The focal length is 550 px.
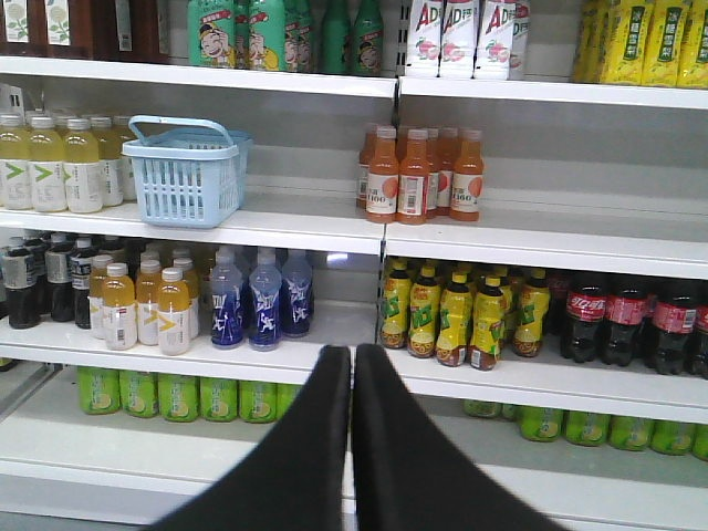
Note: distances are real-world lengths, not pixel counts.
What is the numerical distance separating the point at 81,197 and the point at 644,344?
1.24 m

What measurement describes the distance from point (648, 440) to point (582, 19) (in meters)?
1.00

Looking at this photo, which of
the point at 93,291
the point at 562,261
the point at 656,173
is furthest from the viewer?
the point at 656,173

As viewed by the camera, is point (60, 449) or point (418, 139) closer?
point (418, 139)

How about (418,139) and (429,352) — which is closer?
(418,139)

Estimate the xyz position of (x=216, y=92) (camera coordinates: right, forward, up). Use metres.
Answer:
(-0.327, 1.340, 0.381)

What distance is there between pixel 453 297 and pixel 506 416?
0.48 m

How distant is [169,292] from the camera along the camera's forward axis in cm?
113.9

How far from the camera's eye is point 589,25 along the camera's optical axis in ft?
3.77

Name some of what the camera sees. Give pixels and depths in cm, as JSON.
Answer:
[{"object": "pale yellow bottles", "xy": [51, 160], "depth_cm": 107.2}, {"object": "orange bottles", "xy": [415, 172], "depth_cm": 112.4}, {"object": "yellow-green bottles", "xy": [454, 315], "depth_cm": 114.7}]

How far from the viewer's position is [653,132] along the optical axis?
1275 millimetres

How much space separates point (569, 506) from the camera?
3.802 feet

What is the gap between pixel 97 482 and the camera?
3.901 ft

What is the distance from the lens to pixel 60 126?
1.11 meters

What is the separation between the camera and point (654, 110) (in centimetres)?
126.1

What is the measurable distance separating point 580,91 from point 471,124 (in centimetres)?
41.0

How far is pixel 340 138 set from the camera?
1349mm

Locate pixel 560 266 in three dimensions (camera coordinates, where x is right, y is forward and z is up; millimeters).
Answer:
(392, 1030, -33)
